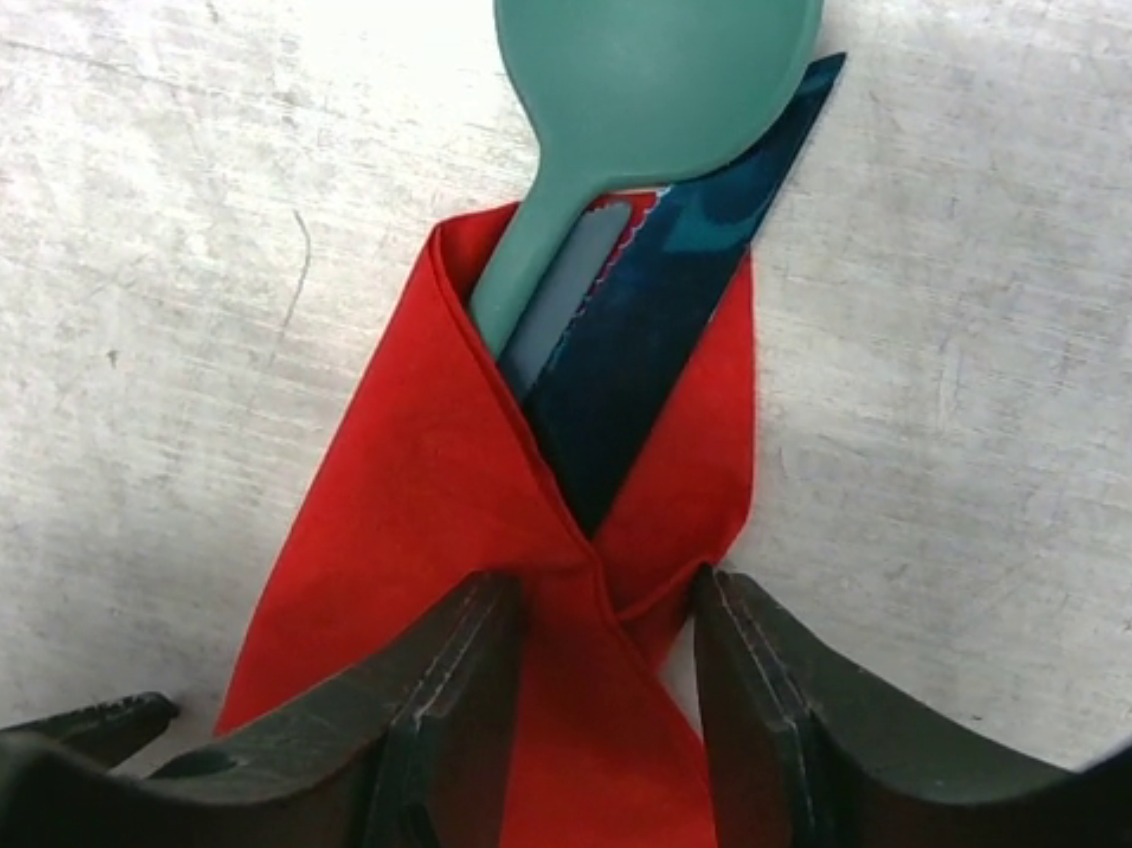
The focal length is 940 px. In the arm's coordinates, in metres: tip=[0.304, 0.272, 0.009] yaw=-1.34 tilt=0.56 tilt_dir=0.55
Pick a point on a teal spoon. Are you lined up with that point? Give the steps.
Teal spoon: at (657, 15)
Spot straight below the gripper: (590, 578)
Error right in the image ≈ 0.009 m
Error up in the image ≈ 0.081 m
Image right, in the arm's axes = (cos(yaw), sin(yaw)) = (cos(-1.34), sin(-1.34)) = (0.229, -0.973)
Image up, in the arm's axes = (-sin(yaw), cos(yaw)) = (0.973, 0.229)
Move = error right × image right + error up × image up = 0.009 × (0.229, -0.973) + 0.081 × (0.973, 0.229) = (0.081, 0.010) m
New position = tip + move = (0.304, 0.272) + (0.081, 0.010) = (0.385, 0.282) m
Length of the move = √(0.081² + 0.010²) = 0.082 m
Lined up (within 0.02 m)? 0.082 ≥ 0.02, so no
